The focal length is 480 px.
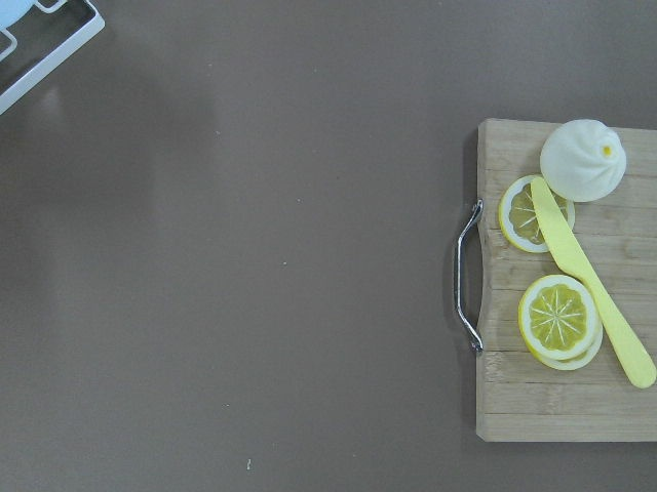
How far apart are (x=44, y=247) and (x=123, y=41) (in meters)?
0.162

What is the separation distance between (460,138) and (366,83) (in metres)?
0.084

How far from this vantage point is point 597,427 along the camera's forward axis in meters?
0.345

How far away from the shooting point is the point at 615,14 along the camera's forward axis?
393 millimetres

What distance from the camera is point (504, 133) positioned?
0.360 meters

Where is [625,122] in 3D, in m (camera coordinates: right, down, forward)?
(0.241, -0.103, 0.386)

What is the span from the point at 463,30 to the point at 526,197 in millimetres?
144

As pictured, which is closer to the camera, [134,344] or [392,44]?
[134,344]

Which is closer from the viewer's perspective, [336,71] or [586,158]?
[586,158]

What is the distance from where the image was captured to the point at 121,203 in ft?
1.130

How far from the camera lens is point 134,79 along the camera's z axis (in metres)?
0.353

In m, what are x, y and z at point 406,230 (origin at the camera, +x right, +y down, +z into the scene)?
(0.058, -0.014, 0.362)

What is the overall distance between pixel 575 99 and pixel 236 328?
1.054 feet

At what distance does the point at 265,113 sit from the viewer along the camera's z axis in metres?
0.360

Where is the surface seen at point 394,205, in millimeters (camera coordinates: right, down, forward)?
(50, -33, 363)

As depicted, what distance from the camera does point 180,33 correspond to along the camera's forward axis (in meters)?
0.359

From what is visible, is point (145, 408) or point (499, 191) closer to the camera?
point (145, 408)

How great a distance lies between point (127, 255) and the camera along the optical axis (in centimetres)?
34.1

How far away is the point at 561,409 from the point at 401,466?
0.401 ft

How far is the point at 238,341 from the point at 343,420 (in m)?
0.095

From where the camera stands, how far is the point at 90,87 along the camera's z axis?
0.349m
